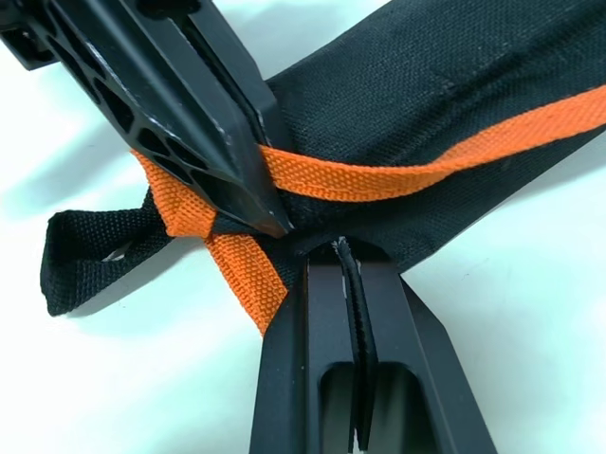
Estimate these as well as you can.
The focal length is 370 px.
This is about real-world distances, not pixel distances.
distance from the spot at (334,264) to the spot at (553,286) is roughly 6.4 centimeters
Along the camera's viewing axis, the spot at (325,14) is 14.0 centimeters out.
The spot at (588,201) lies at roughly 10.4 centimeters from the camera.
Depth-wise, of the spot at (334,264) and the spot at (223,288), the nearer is the spot at (334,264).
